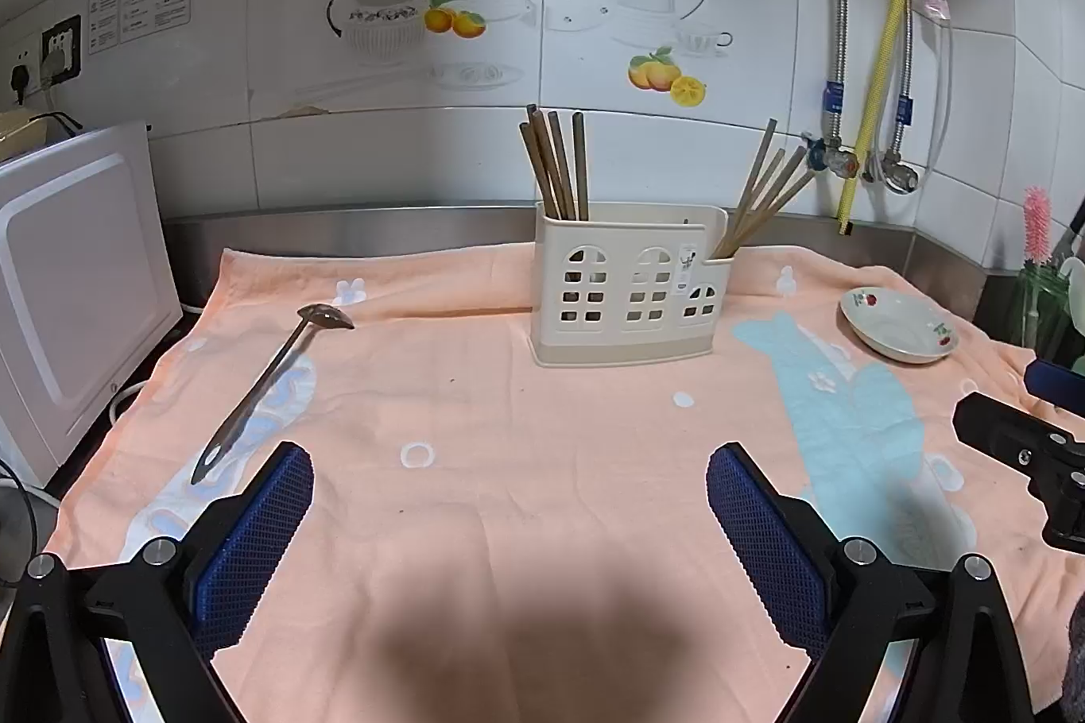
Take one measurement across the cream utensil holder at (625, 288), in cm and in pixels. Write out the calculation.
True span ≈ 15.5 cm
Edge pixels: (631, 203), (631, 363)
Span in the image = 363 - 203 = 160 px
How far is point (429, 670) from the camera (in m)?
0.201
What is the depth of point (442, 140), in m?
0.516
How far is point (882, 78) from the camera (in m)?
0.454
